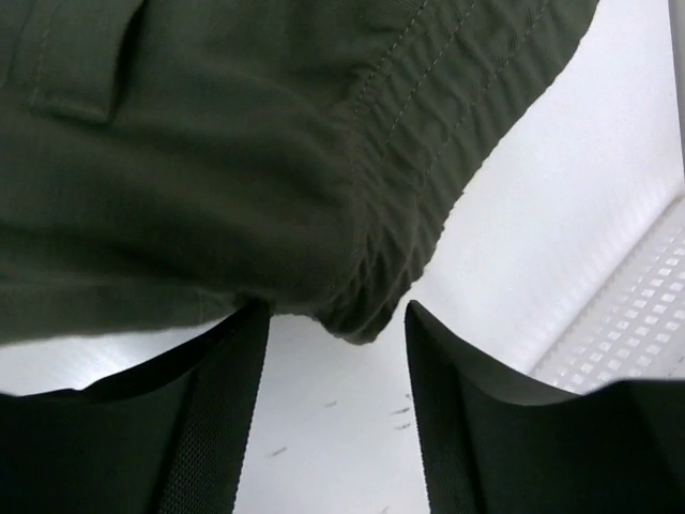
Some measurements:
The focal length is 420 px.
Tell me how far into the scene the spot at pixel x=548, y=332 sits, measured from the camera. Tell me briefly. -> It's about 32.0 centimetres away.
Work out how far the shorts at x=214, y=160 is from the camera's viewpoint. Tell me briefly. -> It's 13.8 centimetres away.
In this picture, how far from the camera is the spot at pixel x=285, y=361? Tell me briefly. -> 20.1 centimetres, roughly.
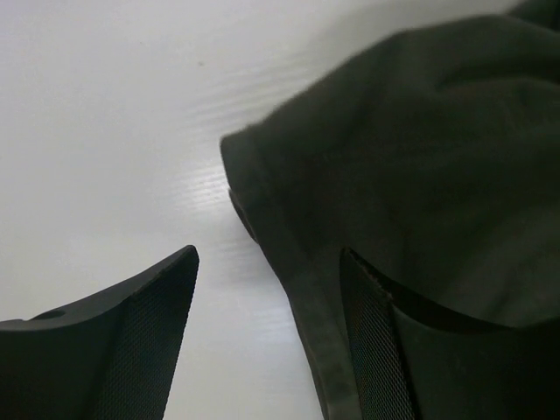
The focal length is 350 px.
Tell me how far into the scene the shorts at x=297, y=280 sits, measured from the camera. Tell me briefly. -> It's about 18.1 centimetres away.
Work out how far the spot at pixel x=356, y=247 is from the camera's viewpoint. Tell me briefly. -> It's 17.1 centimetres away.
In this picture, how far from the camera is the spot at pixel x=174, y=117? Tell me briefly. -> 17.8 centimetres, roughly.
